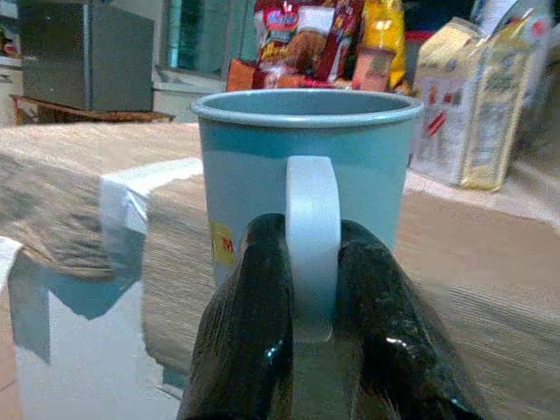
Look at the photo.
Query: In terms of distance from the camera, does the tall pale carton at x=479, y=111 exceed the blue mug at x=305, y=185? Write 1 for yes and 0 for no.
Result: 1
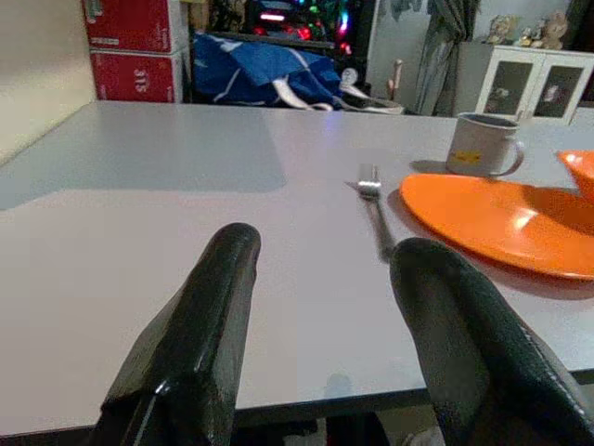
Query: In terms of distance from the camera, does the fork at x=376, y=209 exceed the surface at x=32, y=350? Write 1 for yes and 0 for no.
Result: 1
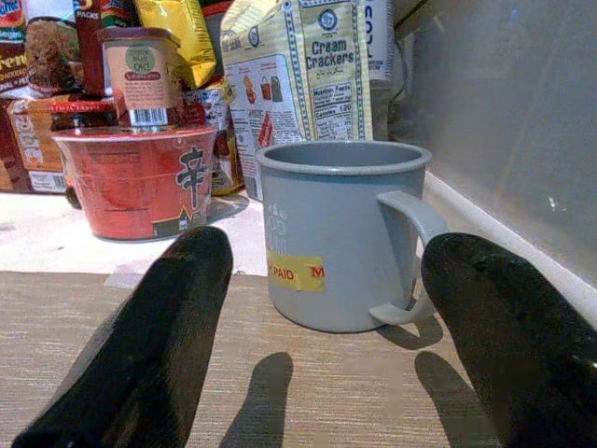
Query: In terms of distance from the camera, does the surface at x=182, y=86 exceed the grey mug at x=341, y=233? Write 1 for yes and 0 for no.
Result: 1
